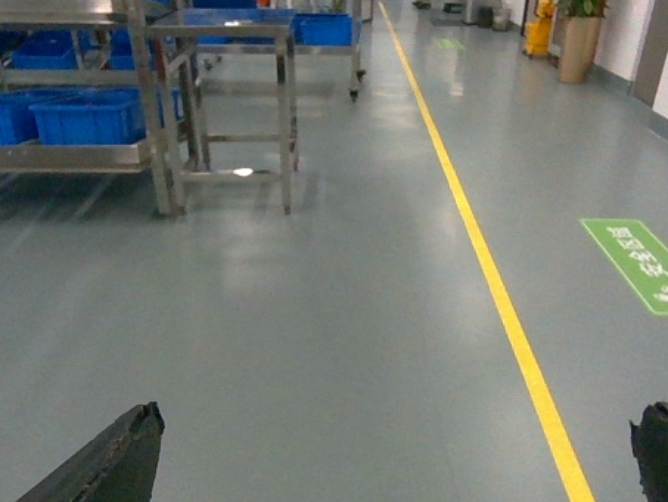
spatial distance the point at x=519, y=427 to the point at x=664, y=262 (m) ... 1.20
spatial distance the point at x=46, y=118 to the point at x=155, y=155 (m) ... 0.42
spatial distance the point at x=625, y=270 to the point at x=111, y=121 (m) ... 2.02
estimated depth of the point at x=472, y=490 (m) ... 1.28
